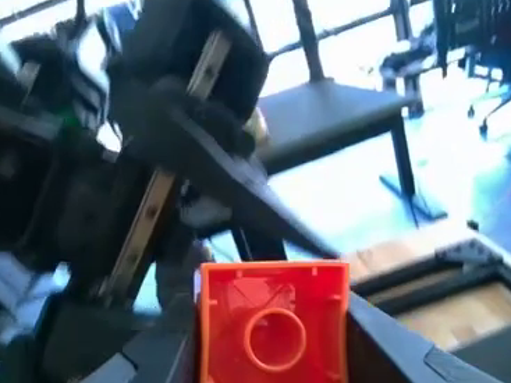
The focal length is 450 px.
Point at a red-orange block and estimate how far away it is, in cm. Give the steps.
Location: (272, 302)
Edge pixels: (201, 343), (346, 343)
Apparent size = 346 − 201 = 145 px
Actual size ≈ 2.7 cm
Distance = focal length × actual size / apparent size = 450 × 2.7 / 145 = 8.4 cm
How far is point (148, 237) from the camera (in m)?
0.17
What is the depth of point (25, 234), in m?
0.15
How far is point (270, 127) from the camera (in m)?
1.03
